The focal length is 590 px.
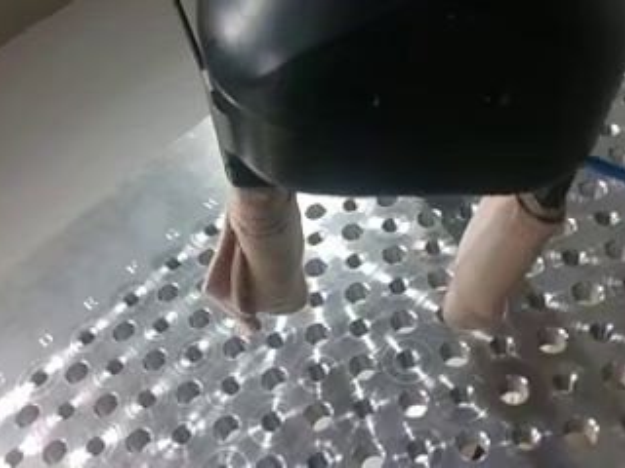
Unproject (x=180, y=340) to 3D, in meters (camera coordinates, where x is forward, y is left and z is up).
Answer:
(0.206, 0.045, -0.037)

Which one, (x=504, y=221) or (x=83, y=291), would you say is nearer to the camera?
(x=504, y=221)

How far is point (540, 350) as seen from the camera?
0.553 feet

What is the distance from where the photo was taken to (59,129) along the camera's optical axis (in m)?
1.640

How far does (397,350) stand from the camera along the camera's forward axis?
0.181 metres

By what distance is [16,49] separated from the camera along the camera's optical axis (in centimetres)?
205.3

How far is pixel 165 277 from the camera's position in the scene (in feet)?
0.744

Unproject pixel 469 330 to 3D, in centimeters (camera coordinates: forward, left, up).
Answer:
(17.8, -4.8, -3.0)

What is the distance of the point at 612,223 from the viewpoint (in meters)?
0.191

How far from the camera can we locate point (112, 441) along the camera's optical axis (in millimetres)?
186

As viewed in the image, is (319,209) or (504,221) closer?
(504,221)

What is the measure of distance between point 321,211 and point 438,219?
0.150 ft

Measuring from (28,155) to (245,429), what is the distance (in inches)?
63.14

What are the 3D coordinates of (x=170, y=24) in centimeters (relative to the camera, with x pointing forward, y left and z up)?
(188.9, 43.4, 64.7)

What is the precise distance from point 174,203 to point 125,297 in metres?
0.048

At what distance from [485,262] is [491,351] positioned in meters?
0.048

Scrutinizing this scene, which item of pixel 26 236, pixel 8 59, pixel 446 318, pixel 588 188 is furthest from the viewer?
pixel 8 59

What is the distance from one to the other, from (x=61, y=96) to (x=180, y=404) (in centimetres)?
176.3

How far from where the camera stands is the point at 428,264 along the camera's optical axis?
0.200m

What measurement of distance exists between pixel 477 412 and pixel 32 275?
183 millimetres

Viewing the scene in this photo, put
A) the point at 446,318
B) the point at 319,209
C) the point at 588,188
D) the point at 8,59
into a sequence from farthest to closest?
the point at 8,59
the point at 319,209
the point at 588,188
the point at 446,318

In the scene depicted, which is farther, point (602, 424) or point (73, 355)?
point (73, 355)

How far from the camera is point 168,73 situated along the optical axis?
1693mm
